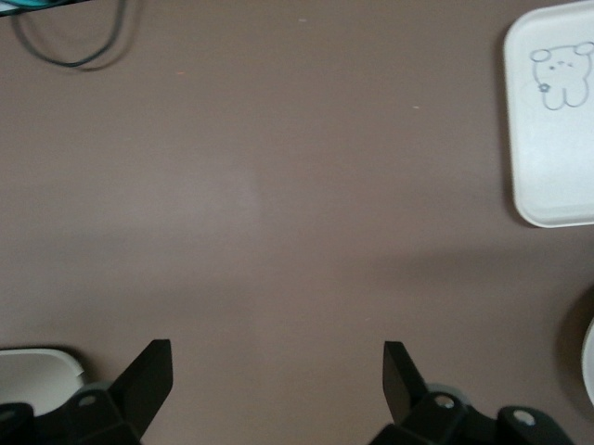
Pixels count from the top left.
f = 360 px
What is the distance between the spot at (423,163) and the spot at (56,418), measured point to point?
Options: 0.378 m | 0.627 m
Answer: 0.378 m
The spot at (423,163) closer than 0.7 m to the lens?
Options: No | Yes
Answer: Yes
Please tell me the depth of the spot at (56,418) as seen from the camera.
Options: 0.104 m | 0.063 m
Answer: 0.104 m
Camera-to-spot at (362,311) range?
Options: 0.611 m | 0.286 m | 0.418 m
Answer: 0.418 m
what depth is the spot at (121,111) at
Options: 0.221 m | 0.436 m | 0.310 m
Answer: 0.436 m
Give me the direct distance from the spot at (514,334) to the spot at (362,311).
Options: 0.369 m | 0.169 m | 0.077 m
Answer: 0.169 m
What distance is the spot at (514,334) from the camera at?
Options: 0.397 m | 0.665 m
Answer: 0.397 m
